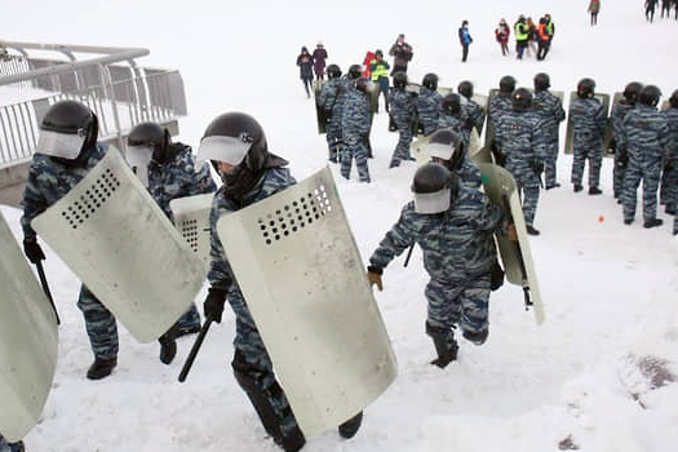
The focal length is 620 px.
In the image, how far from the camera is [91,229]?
334cm

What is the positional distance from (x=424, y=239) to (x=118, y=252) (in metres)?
1.89

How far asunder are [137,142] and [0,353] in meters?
2.55

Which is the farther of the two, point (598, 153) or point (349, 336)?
point (598, 153)

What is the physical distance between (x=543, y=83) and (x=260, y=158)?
596 centimetres

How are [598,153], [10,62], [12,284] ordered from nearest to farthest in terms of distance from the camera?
1. [12,284]
2. [598,153]
3. [10,62]

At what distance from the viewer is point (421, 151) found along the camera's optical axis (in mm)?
4386

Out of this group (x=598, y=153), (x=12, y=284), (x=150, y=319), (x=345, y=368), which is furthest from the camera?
(x=598, y=153)

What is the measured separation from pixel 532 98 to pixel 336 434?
5163 mm

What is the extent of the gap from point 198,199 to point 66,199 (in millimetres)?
1401

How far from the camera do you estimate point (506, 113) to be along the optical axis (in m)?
7.29

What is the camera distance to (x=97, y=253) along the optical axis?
3.38 metres

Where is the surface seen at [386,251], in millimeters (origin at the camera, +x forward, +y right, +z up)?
(3890, 296, -158)

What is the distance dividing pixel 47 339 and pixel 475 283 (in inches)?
104

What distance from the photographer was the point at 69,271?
5.37 m

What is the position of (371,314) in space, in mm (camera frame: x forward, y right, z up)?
(2993, 153, -426)

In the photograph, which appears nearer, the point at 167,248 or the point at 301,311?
the point at 301,311

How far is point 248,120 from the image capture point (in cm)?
292

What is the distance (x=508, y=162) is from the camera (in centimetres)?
716

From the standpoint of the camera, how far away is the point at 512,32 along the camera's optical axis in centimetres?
2194

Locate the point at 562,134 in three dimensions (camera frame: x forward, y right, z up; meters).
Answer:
(11.76, 4.16, 1.70)

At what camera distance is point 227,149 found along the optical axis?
2.80 m
